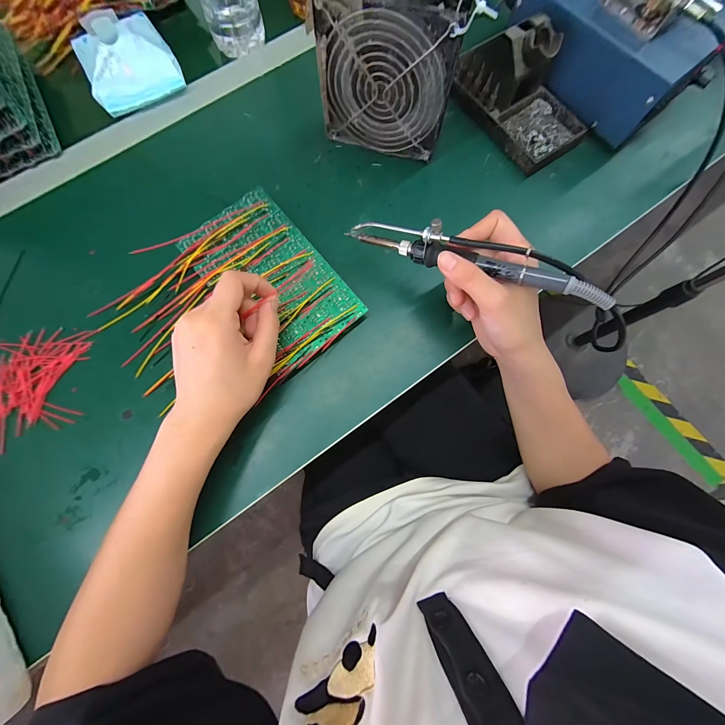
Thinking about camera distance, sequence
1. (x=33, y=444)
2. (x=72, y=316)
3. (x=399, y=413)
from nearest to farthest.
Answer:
(x=33, y=444) < (x=72, y=316) < (x=399, y=413)

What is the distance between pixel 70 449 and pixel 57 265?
18.7 cm

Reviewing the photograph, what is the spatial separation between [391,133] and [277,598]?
1155 millimetres

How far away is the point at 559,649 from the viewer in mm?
153

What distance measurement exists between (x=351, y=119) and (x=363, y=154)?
0.034 metres

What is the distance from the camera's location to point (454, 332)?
11.45 inches

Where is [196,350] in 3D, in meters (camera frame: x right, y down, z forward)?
(-0.114, -0.008, 0.210)

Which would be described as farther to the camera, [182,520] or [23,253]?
[23,253]

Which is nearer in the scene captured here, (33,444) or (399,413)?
(33,444)

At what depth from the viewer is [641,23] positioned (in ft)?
0.935

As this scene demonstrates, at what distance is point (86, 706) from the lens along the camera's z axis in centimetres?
17.9

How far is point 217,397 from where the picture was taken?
0.714ft

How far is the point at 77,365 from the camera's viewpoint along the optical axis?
0.941 feet

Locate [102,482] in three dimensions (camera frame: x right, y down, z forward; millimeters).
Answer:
(-227, 105, 266)

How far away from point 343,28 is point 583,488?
44.9 centimetres

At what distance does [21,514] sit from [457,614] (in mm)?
365

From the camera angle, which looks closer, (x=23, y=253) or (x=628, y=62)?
(x=628, y=62)

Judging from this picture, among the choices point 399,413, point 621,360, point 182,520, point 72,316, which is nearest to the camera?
point 182,520

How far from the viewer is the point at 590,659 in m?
0.148

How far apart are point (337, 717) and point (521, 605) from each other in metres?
0.130

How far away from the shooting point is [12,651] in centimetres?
23.5

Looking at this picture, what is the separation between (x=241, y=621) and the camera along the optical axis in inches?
33.37

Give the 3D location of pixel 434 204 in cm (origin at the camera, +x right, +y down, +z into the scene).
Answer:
(7.8, -17.2, 33.2)
